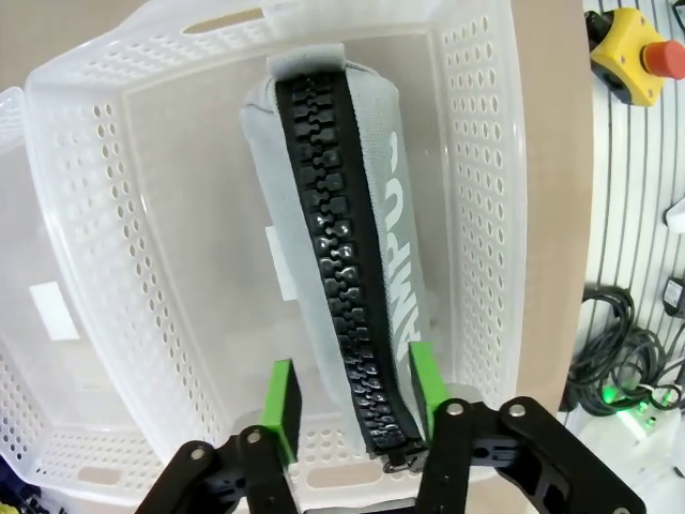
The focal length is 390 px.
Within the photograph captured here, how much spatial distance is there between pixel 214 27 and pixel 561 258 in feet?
0.83

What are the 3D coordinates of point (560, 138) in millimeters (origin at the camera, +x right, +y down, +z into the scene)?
(137, -78, 210)

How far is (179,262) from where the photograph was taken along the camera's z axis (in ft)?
0.77

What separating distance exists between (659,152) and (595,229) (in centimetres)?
13.5

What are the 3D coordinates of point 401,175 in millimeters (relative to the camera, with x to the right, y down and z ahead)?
(23, -34, 147)

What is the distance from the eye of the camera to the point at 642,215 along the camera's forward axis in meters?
0.37

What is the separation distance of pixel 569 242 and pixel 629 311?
28.8cm

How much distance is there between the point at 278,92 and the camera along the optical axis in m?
0.13

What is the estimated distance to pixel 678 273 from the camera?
0.40 metres

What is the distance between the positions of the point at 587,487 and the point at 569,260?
213 mm

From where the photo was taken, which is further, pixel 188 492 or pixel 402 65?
pixel 402 65

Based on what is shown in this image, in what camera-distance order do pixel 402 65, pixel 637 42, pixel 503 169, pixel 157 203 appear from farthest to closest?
pixel 637 42 > pixel 157 203 > pixel 402 65 > pixel 503 169

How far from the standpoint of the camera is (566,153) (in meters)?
0.21

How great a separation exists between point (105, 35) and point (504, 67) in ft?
0.53

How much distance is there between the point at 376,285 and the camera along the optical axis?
0.449 ft

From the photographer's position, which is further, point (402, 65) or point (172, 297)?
point (172, 297)

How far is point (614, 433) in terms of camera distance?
43.5cm

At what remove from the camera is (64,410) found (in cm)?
28.8

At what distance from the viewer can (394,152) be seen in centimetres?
14.0

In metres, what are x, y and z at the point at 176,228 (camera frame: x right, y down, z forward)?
(-0.103, -0.021, 0.225)

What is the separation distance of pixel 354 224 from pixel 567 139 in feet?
0.57

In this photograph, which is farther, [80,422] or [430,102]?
[80,422]

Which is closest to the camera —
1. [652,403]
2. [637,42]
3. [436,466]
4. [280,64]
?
[436,466]
